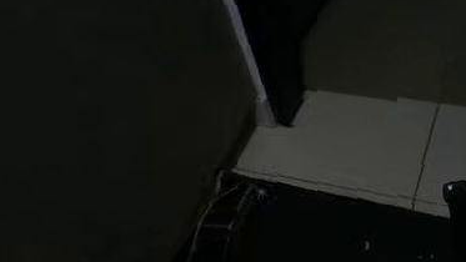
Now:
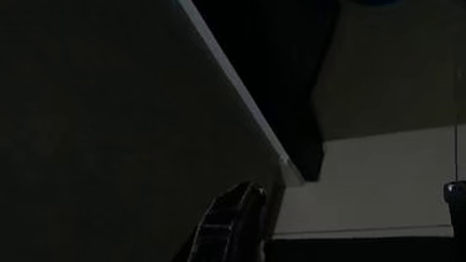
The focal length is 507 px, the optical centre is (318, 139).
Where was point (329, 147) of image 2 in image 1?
[309, 96]
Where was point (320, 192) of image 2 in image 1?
[292, 138]
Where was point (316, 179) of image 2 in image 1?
[290, 124]
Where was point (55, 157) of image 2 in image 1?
[31, 39]
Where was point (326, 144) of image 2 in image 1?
[307, 92]
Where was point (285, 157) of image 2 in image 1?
[263, 97]
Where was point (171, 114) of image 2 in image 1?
[160, 24]
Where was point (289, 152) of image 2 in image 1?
[268, 92]
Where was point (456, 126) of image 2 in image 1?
[439, 105]
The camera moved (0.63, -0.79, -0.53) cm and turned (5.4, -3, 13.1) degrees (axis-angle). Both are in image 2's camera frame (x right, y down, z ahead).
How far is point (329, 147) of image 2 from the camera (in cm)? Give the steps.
Match in image 1: (309, 96)
Lens distortion: small
Corrected for the turn = (309, 96) rotated by (-5.4, 3, -13.1) degrees = (331, 144)
Disparity in y = 144 - 147 = -3 px, too small to triangulate
Depth ≈ 120.1 cm
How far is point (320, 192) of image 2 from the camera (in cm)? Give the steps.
Match in image 1: (292, 138)
Lens distortion: small
Corrected for the turn = (292, 138) rotated by (-5.4, 3, -13.1) degrees = (324, 188)
Disparity in x = 324 - 320 = 4 px, too small to triangulate
Depth ≈ 111.5 cm
